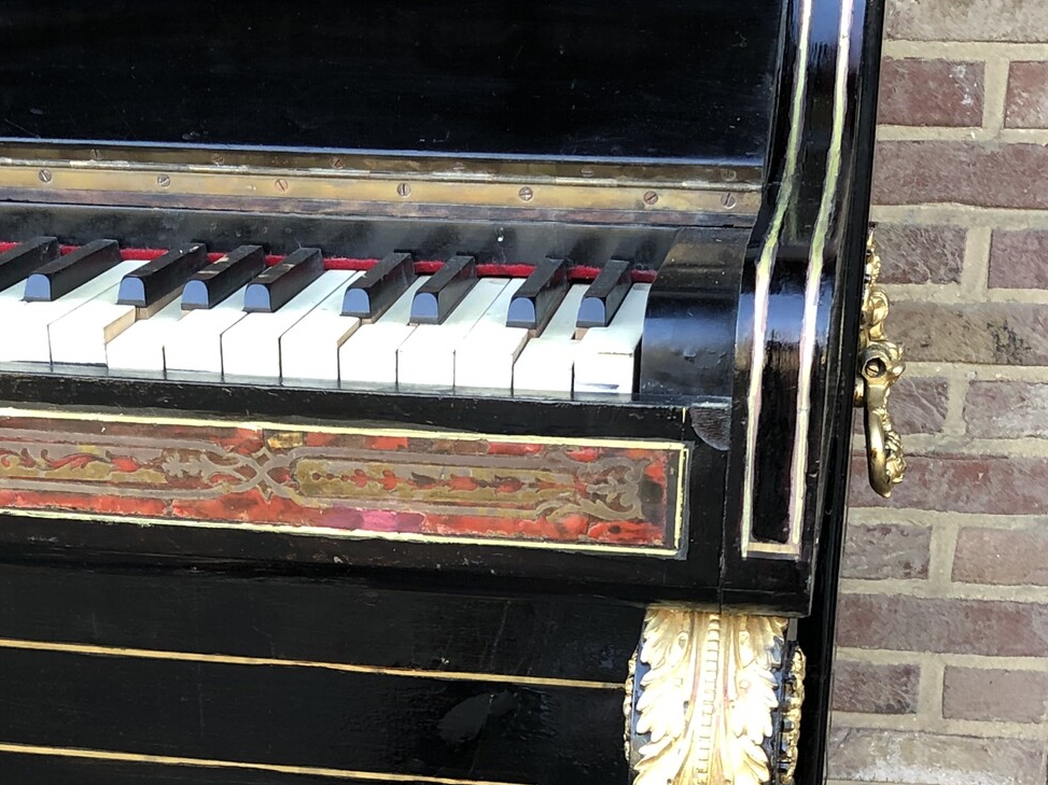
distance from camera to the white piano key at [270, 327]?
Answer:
1.8 meters
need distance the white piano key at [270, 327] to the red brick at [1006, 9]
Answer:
1.0 meters
